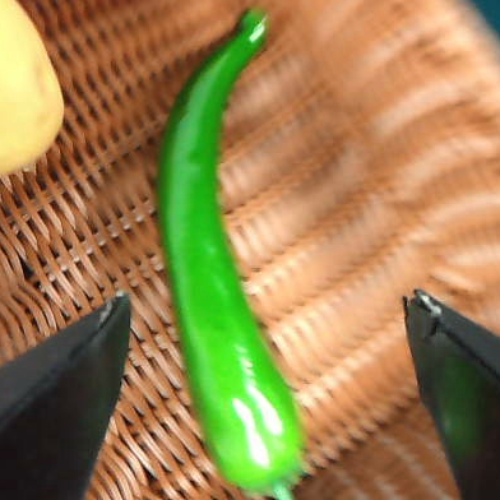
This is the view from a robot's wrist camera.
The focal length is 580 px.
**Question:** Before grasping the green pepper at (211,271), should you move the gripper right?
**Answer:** no

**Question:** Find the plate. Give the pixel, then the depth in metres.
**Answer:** I can't answer that: there isn't a plate in the photo.

